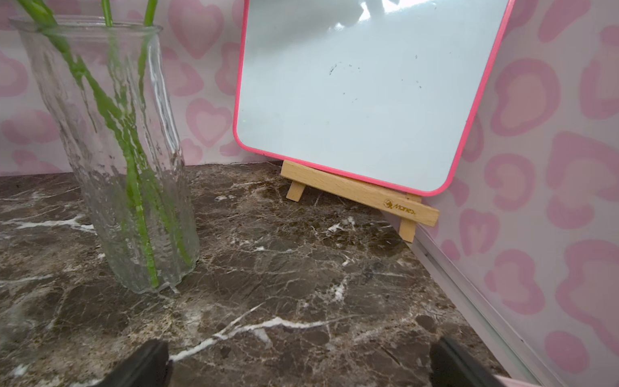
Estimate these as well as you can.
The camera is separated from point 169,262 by 23.2 cm.
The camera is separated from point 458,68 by 29.6 cm.
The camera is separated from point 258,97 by 35.2 cm.
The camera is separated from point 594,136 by 24.4 cm.
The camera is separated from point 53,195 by 33.9 cm.
